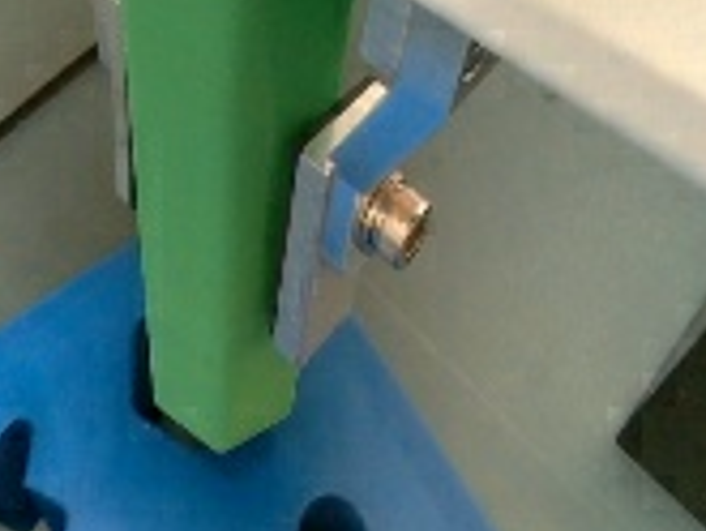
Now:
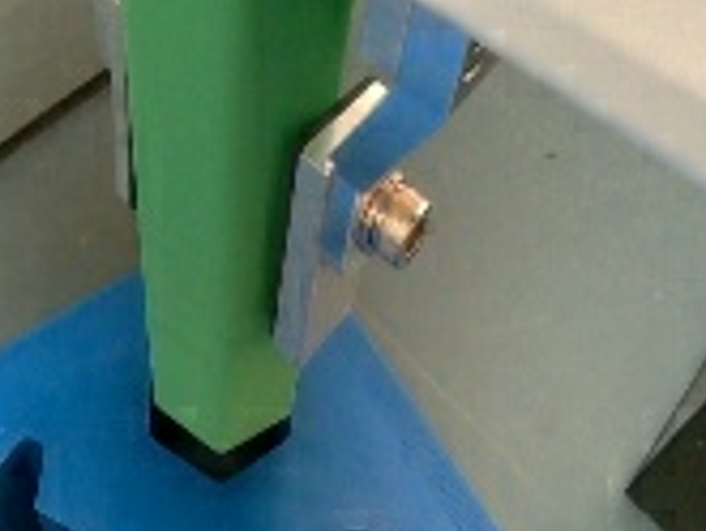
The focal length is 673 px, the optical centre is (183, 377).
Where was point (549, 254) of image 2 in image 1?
[544, 203]
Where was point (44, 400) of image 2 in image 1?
[34, 381]
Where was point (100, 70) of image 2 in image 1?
[94, 43]
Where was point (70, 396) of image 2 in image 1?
[58, 375]
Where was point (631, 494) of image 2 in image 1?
[618, 443]
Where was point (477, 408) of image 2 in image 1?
[466, 363]
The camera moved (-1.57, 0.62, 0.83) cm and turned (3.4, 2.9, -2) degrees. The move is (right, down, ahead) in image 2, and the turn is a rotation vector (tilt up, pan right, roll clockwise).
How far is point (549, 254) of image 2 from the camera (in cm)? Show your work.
Match in image 1: (544, 203)
Lens distortion: small, but non-square pixels can throw off triangulation
Depth ~ 28.0 cm
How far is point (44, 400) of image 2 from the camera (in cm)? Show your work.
Match in image 1: (34, 381)
Lens distortion: small
Corrected for the turn = (34, 381) rotated by (-3.4, -2.9, 2) degrees = (-3, 415)
Parallax in x = -3 - 44 = -47 px
Pixels from centre = -3 - 183 = -186 px
Depth = (focal length * move right - pixels from centre * move ahead) / parallax = (673 * (-1.57) - (-186) * 0.83) / (-47) = (-1056.61 - (-154.38)) / (-47) = -902.23 / (-47) = 19.2 cm
